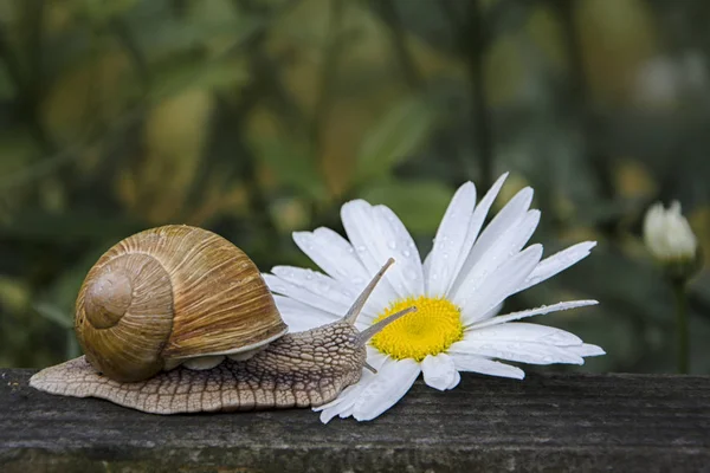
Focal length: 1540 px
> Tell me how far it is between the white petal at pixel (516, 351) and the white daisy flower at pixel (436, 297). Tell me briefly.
Around 3.6 centimeters.
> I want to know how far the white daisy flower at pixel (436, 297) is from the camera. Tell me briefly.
I'd estimate 32.8 centimeters.
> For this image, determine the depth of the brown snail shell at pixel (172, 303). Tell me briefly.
It's roughly 31.2 centimeters from the lens.
